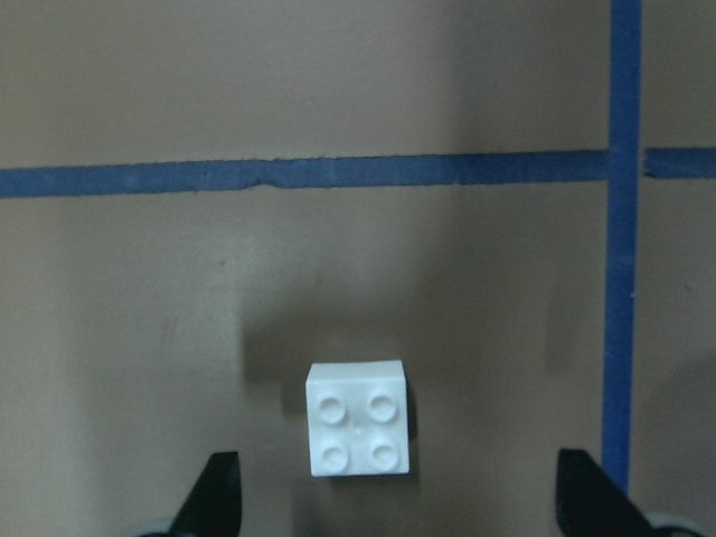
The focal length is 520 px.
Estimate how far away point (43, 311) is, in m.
0.177
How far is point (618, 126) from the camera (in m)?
0.164
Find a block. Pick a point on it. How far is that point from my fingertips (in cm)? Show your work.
Where the fingertips would meet: pixel (401, 456), depth ≈ 16.0 cm
Block: pixel (356, 402), depth ≈ 15.9 cm
Ahead = object depth − fingertip depth = 15.9 − 16.0 = -0.1 cm
Right of the fingertips ≈ -1.4 cm
Down from the fingertips ≈ -1.7 cm
Distance = √(ahead² + right² + down²) = √((-0.1)² + (-1.4)² + (-1.7)²) = 2.2 cm
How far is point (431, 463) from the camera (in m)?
0.179
